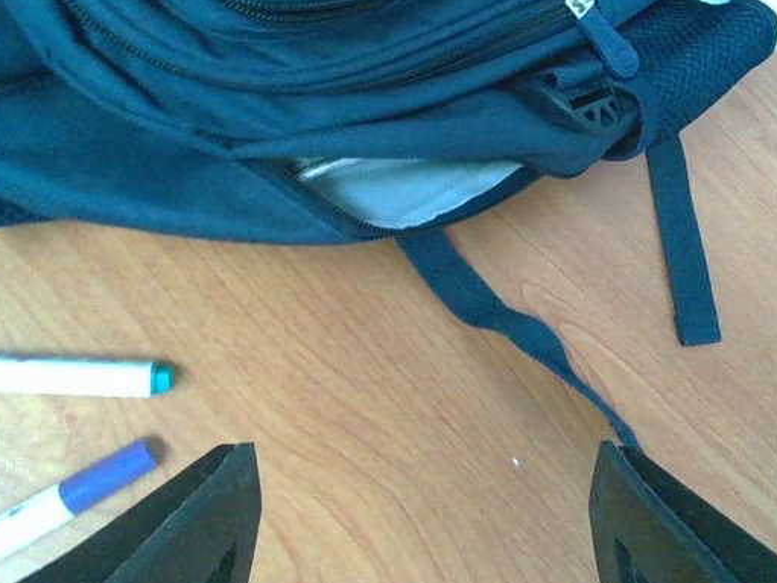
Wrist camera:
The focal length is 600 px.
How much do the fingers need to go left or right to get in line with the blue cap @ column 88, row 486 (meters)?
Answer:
Left: 0.12 m
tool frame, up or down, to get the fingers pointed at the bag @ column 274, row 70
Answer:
Up
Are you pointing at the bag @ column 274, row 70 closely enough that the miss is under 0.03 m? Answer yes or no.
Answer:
No
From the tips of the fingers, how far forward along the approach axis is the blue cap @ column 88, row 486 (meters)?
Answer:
0.08 m
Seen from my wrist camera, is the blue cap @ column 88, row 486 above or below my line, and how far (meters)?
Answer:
Down: 0.09 m
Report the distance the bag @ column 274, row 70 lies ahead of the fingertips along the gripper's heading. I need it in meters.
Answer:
0.12 m
